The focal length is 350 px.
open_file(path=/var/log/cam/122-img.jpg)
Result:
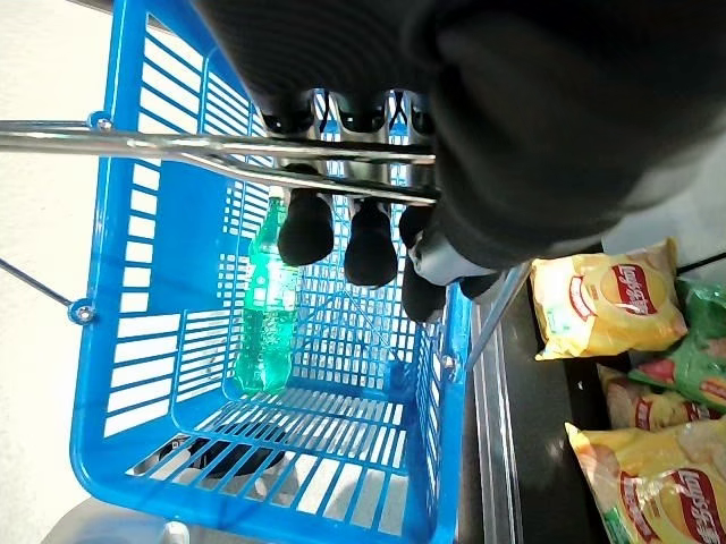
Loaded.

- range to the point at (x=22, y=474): 78 cm
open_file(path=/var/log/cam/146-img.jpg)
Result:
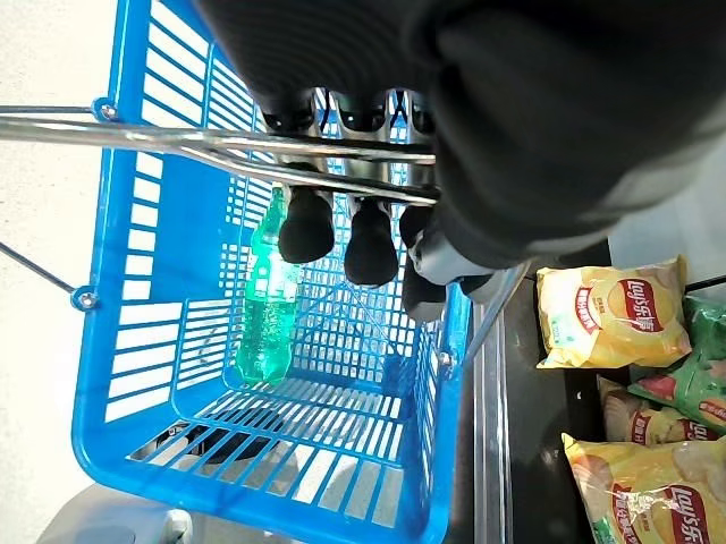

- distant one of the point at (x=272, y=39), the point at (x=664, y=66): The point at (x=272, y=39)
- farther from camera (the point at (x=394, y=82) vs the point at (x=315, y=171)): The point at (x=315, y=171)
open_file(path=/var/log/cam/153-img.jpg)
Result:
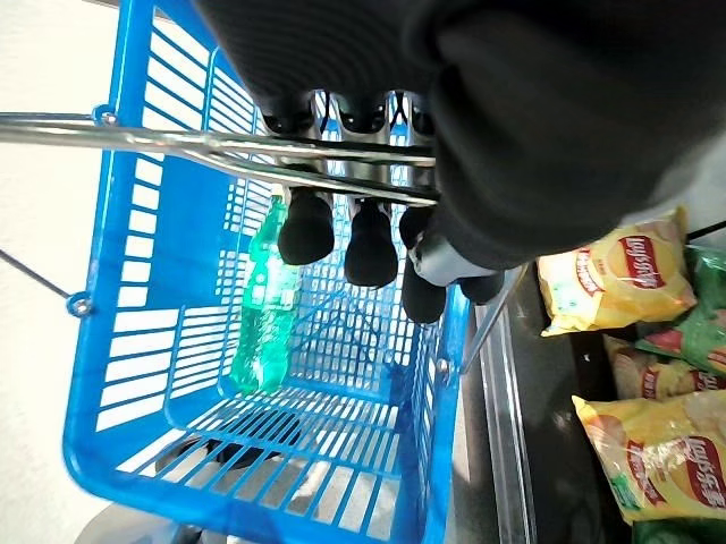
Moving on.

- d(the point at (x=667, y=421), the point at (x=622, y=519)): 14 cm
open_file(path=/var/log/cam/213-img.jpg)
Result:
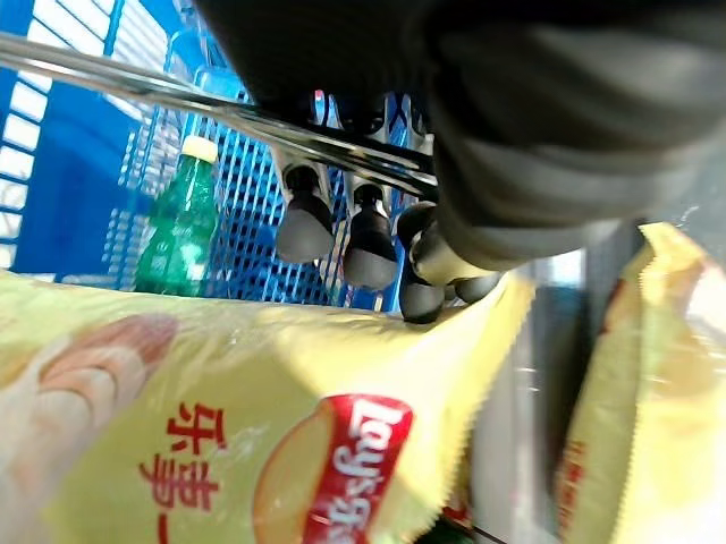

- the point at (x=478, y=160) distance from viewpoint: 6 cm
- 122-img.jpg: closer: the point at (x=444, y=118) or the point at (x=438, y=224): The point at (x=444, y=118)
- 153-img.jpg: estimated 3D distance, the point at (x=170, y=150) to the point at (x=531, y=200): 10 cm
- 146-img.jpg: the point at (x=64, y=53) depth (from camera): 91 cm
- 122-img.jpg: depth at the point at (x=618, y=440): 42 cm
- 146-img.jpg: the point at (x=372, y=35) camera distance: 6 cm
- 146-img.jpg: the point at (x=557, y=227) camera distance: 7 cm
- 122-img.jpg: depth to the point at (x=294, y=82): 8 cm
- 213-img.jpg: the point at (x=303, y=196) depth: 13 cm
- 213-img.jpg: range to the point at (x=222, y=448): 11 cm
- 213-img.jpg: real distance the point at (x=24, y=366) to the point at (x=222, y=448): 8 cm
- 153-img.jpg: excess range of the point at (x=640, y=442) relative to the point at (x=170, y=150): 29 cm
